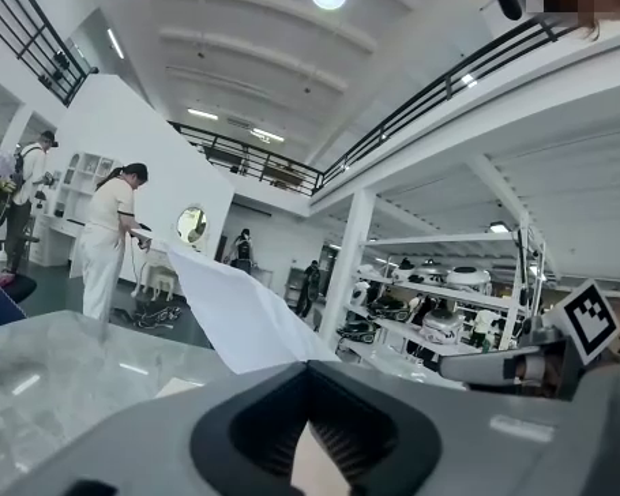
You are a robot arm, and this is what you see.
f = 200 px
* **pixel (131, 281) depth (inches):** 98
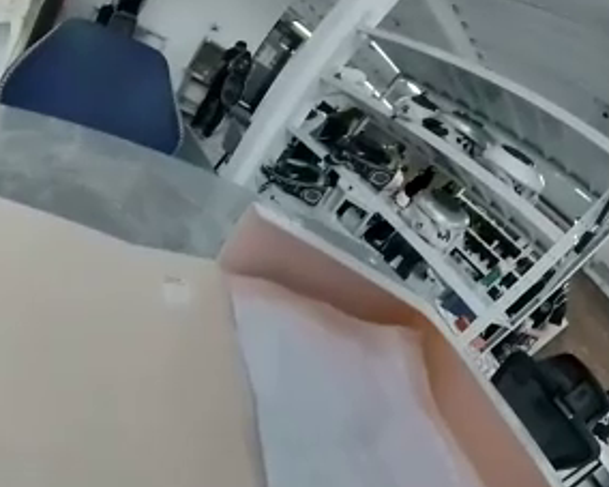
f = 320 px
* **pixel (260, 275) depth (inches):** 10
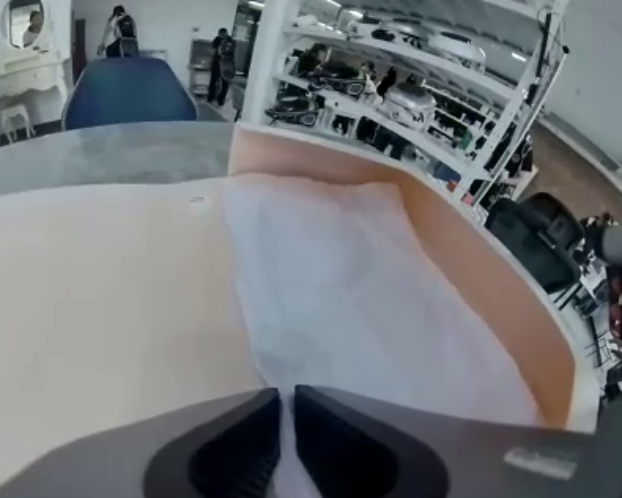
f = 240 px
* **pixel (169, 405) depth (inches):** 4
